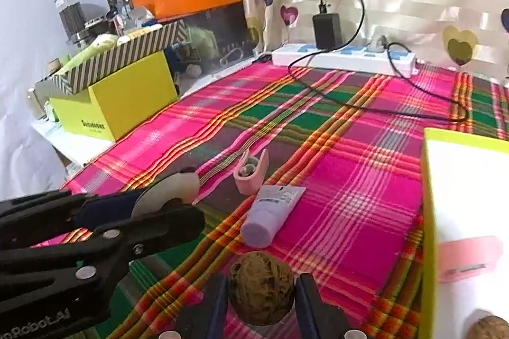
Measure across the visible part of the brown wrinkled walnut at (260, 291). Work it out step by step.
Actual span: about 3.1 cm
Opposite edges: (255, 325), (267, 253)
Span in the image = sqrt((267 - 255)^2 + (325 - 253)^2) = 73 px
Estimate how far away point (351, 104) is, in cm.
33.5
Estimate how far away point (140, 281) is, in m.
0.20
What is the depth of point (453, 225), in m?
0.18
